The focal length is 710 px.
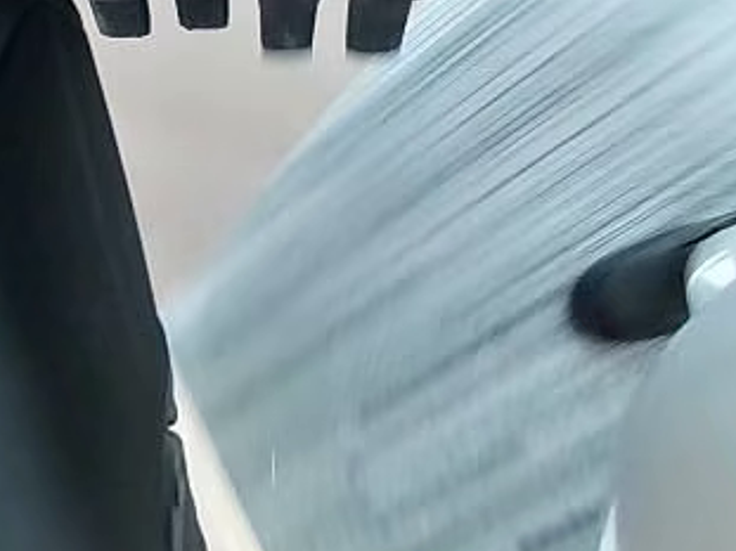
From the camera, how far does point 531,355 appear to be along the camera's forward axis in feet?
1.984

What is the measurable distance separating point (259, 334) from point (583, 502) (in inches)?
11.71

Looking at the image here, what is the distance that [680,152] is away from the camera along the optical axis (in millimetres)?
561

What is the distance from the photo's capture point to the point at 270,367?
683 mm

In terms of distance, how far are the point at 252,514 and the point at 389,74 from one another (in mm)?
424

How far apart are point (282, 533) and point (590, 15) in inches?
20.39

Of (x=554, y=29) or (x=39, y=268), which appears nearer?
(x=39, y=268)

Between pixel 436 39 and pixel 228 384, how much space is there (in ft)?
1.234

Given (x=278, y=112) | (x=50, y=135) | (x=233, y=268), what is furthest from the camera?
(x=233, y=268)

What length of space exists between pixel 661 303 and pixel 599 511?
0.536 feet

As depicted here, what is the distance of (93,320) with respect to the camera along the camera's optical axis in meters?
0.058

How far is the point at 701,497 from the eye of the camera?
242 mm

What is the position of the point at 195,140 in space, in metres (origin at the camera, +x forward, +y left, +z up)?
(0.492, 0.123, 0.096)

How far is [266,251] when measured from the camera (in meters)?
0.682

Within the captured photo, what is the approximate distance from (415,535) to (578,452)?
0.497ft

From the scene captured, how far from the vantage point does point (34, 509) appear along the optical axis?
61 mm

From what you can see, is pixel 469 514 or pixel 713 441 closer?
pixel 713 441

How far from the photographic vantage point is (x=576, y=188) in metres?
0.588

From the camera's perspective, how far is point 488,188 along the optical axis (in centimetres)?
61.0

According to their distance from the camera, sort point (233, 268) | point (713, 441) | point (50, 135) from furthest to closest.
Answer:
1. point (233, 268)
2. point (713, 441)
3. point (50, 135)

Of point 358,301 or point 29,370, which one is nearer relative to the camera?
point 29,370

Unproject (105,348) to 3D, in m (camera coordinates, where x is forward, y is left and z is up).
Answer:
(0.060, 0.022, -0.006)

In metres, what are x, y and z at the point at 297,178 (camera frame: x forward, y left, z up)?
(0.668, 0.067, 0.092)
